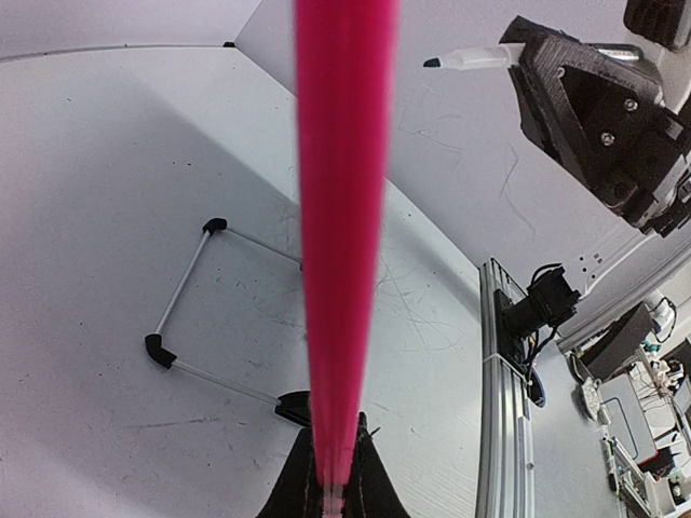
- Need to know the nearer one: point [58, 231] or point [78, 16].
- Point [58, 231]
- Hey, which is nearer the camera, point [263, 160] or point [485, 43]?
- Point [263, 160]
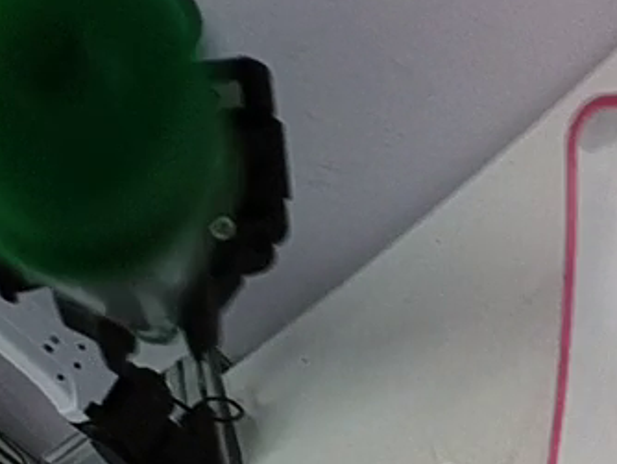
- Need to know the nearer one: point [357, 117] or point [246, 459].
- Point [246, 459]
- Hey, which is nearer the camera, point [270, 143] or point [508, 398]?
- Point [270, 143]
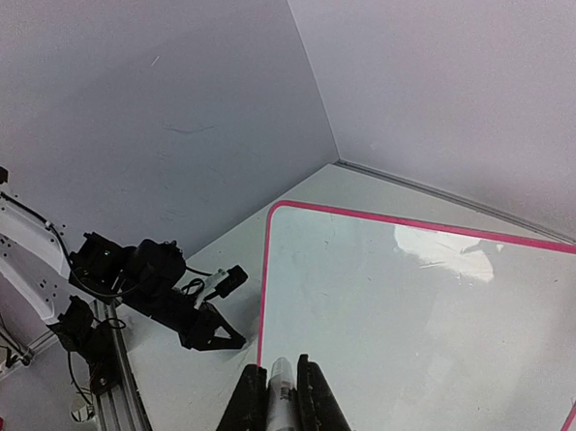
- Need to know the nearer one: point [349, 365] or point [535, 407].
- Point [535, 407]
